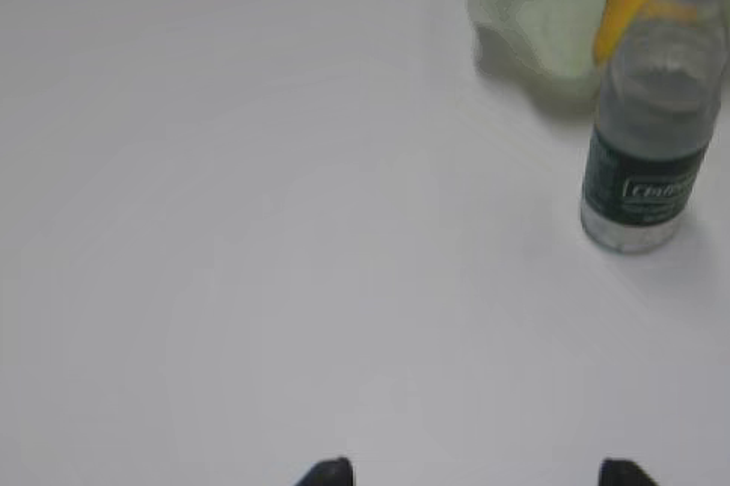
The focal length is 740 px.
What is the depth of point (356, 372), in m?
0.392
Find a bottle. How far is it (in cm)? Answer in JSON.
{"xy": [658, 110], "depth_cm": 34.9}
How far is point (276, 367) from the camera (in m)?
0.394
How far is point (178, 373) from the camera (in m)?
0.392
